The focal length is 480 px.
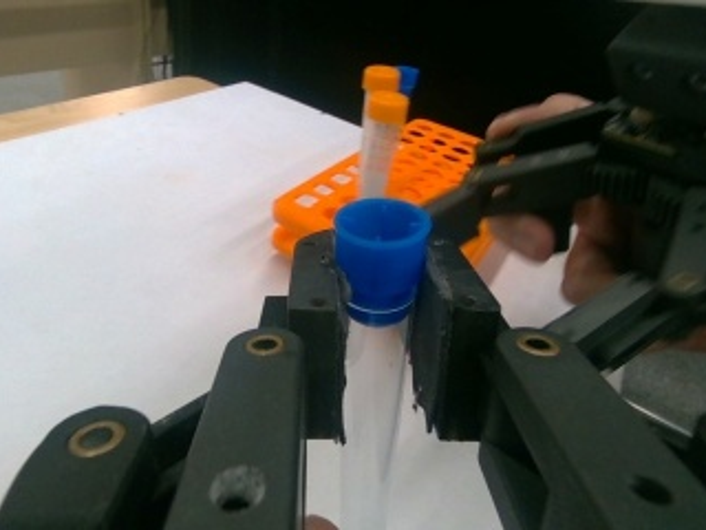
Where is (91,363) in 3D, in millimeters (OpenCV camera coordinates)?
(-135, 51, 238)

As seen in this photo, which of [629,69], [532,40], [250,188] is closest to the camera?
[629,69]

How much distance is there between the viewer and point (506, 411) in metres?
0.073

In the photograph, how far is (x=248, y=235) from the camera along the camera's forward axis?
35.2 cm

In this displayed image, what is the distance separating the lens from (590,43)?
2.833 feet

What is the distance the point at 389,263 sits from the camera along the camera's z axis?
0.294 feet

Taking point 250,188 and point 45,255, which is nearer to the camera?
point 45,255

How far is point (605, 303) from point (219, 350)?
0.195 meters

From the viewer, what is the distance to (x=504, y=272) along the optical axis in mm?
374

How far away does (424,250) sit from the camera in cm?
9.5

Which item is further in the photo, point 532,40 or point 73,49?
point 73,49

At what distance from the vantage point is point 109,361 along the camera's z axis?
24.1 centimetres

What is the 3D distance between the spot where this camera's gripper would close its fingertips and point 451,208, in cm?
9.1

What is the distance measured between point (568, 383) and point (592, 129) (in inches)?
6.52

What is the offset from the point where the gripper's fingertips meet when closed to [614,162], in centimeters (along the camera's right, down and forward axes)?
(9.4, -4.0, 7.2)

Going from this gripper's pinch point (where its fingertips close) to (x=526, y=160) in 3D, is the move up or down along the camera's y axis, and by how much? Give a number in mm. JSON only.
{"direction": "up", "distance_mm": 43}

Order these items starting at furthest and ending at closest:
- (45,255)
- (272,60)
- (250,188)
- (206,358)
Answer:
(272,60) → (250,188) → (45,255) → (206,358)

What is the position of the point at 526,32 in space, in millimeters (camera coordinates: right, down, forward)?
(324, -437, 916)

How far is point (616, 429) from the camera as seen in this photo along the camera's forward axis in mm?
56

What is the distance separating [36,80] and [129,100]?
1.253 m

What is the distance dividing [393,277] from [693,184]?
0.131 metres

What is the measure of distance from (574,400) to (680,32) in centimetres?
14.3

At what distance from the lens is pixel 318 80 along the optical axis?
1.267 meters

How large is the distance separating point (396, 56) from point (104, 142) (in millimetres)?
833

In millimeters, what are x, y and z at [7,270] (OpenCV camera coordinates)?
(-209, 3, 275)

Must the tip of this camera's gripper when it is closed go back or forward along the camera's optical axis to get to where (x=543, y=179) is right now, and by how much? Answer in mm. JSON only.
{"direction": "forward", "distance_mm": 78}

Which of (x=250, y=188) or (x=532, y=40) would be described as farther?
(x=532, y=40)
